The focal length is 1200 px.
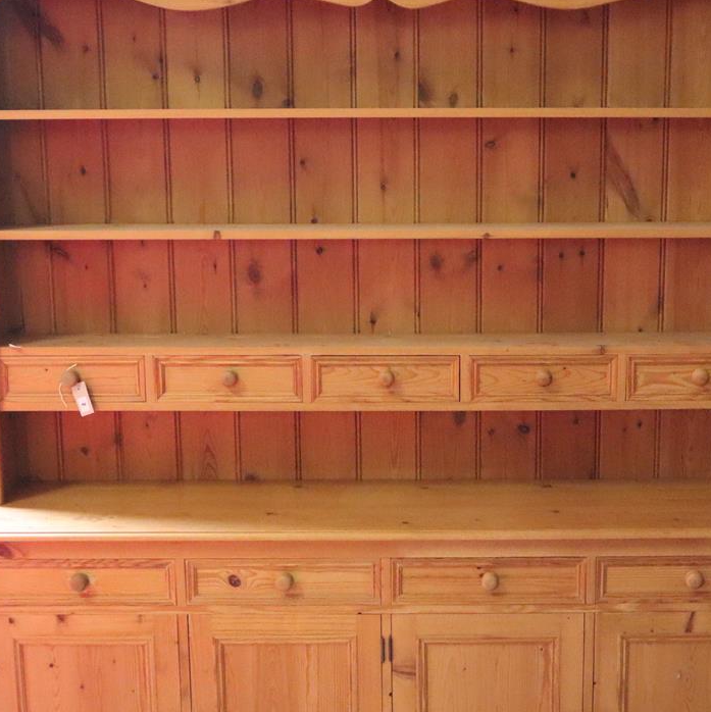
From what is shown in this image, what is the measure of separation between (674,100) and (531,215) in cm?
42

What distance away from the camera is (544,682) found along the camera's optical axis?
2532 mm

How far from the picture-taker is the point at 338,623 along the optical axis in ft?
8.29

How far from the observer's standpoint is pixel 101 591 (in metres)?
2.54

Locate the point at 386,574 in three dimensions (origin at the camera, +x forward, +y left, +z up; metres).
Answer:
(2.51, -0.06, -0.46)

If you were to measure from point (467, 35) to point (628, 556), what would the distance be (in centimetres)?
123

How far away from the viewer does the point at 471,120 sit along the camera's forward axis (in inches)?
110

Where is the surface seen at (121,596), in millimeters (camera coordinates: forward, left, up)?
(2536, 495, -509)

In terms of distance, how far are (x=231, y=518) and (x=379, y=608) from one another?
14.8 inches

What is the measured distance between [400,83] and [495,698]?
1.40 m

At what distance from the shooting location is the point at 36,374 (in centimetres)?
268

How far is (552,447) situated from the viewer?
2.88 meters

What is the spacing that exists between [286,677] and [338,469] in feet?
1.81

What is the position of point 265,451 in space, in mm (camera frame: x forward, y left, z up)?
(2899, 216, -230)

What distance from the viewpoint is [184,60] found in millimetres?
2813

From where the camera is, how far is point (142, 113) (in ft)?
8.58

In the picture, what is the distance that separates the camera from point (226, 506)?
8.78ft

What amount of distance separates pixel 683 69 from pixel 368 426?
1.10 metres
